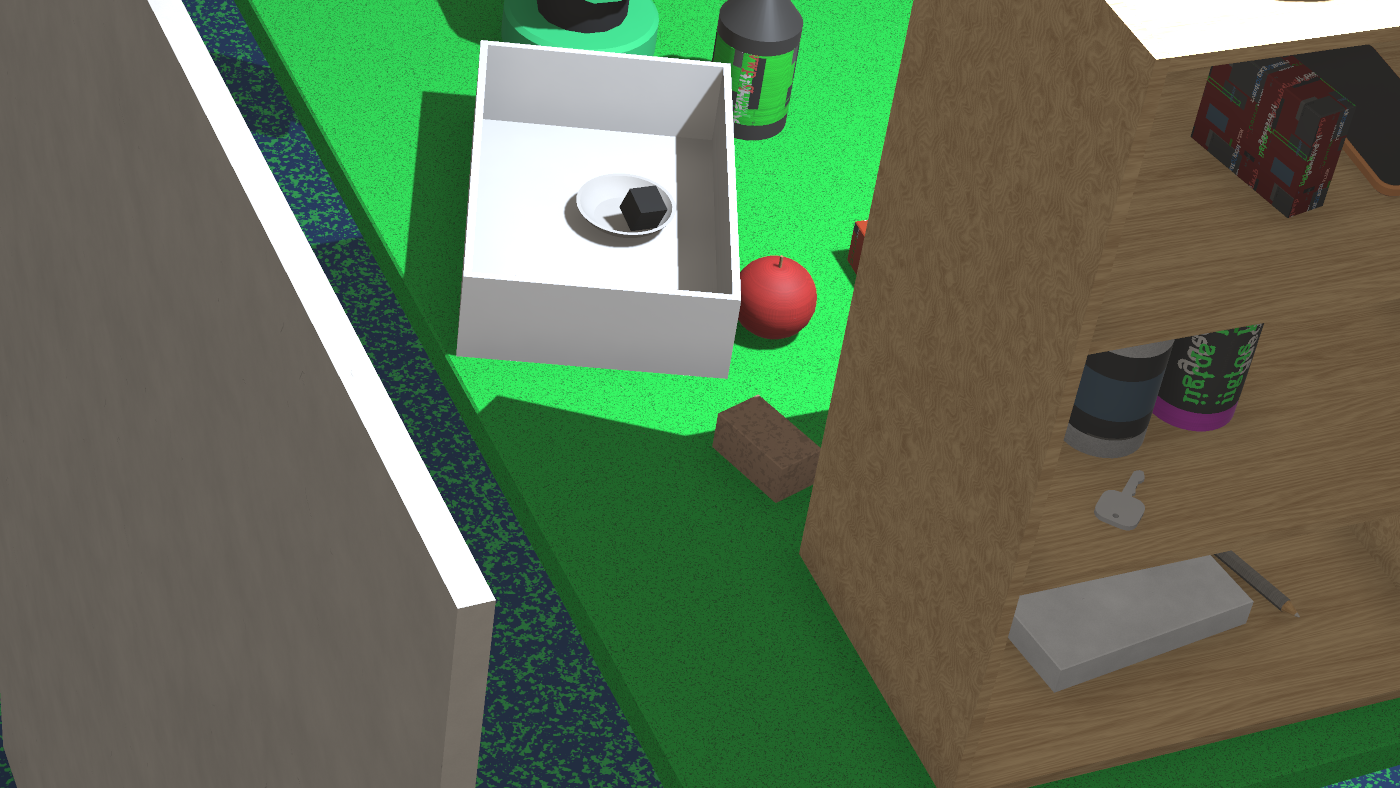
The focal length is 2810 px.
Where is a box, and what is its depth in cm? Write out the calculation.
Position in the image: (1275, 129)
Opposite edges: (1236, 174), (1315, 74)
Apparent size = sqrt((1315 - 1236)**2 + (174 - 74)**2) = 127 px
Physical size ~ 7.8 cm
Depth = focal length * physical size / apparent size = 2810 * 7.8 / 127 = 172.6 cm
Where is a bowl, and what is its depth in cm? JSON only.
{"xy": [608, 200], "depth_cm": 220.7}
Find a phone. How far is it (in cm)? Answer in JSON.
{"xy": [1372, 111], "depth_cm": 173.2}
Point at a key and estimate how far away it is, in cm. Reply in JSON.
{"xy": [1122, 505], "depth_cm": 171.9}
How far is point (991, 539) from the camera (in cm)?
166.8
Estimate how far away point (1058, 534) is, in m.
1.70
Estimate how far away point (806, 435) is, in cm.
203.7
